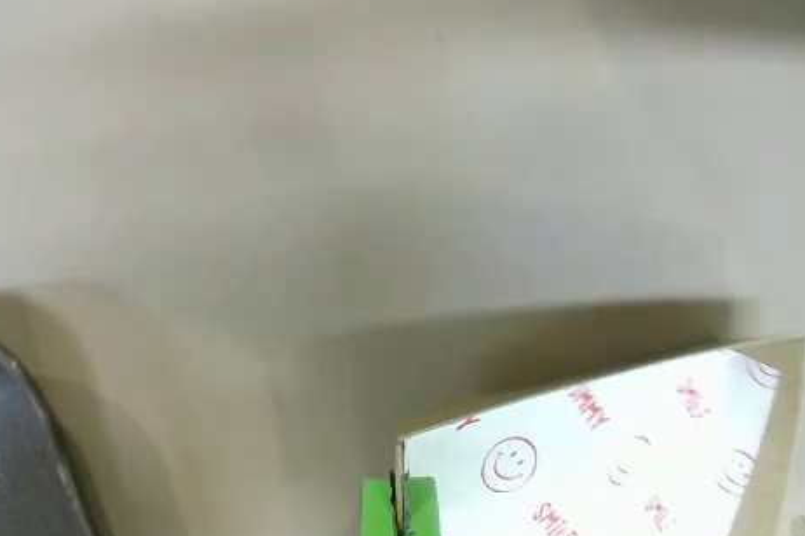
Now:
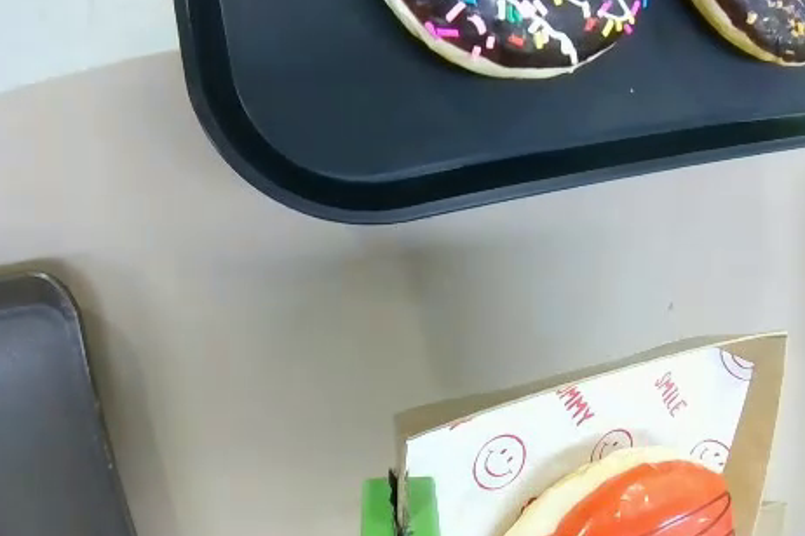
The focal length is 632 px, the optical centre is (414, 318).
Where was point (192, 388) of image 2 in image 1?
[261, 509]
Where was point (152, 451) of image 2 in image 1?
out of view
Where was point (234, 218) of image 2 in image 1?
[335, 220]
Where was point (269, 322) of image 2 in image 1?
[397, 405]
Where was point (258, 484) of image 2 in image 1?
out of view
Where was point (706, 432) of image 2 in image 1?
moved
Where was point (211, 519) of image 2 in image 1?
out of view
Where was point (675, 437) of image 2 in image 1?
moved
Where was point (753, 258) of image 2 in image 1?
out of view
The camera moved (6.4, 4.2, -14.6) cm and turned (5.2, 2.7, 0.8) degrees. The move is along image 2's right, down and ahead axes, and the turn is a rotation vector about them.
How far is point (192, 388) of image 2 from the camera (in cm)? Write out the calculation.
Same point in image 1: (261, 509)
Lens distortion: too large to triangulate
Estimated depth ~ 33.3 cm
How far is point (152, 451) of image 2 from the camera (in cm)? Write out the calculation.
Same point in image 1: out of view, so can't triangulate
Estimated depth ~ 33.5 cm
